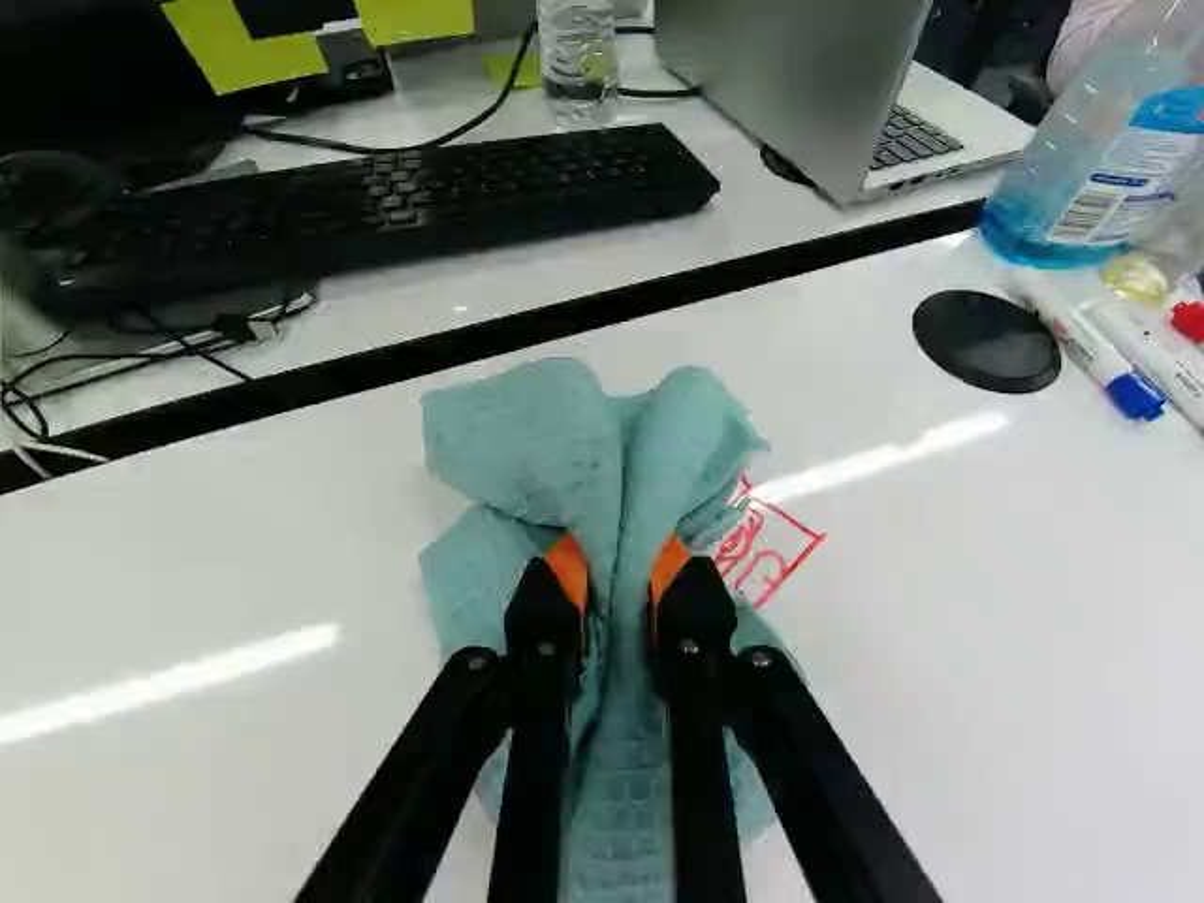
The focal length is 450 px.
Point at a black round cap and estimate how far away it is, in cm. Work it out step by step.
Position in the image: (986, 341)
Opposite edges: (913, 320), (1059, 362)
Apparent size = sqrt((1059 - 913)**2 + (362 - 320)**2) = 152 px
Real size ~ 9.0 cm
Distance from the camera = focal length * real size / apparent size = 450 * 9.0 / 152 = 26.6 cm
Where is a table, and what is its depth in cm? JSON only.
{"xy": [226, 546], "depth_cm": 21.8}
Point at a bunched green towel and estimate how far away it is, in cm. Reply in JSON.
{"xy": [565, 443], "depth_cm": 18.0}
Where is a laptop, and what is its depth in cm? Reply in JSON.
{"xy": [791, 85], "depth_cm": 33.1}
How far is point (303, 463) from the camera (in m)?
0.242
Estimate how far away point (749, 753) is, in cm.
11.9
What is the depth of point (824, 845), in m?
0.088
